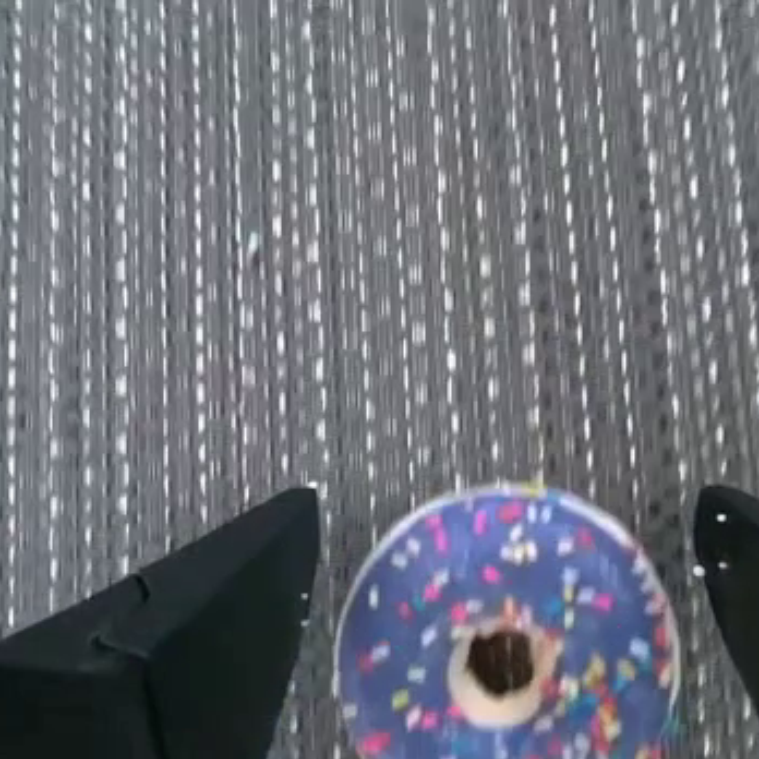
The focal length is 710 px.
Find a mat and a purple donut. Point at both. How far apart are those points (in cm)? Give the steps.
Mat: pixel (443, 262), depth ≈ 12.2 cm
Purple donut: pixel (500, 646), depth ≈ 10.1 cm
Gap in the image plane ≈ 6.0 cm
Depth gap = 12.2 - 10.1 = 2.1 cm
Distance = √(gap in the image plane² + depth gap²) = √(6.0² + 2.1²) = 6.4 cm
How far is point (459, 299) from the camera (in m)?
0.121
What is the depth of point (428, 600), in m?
0.101
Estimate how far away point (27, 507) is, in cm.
12.5
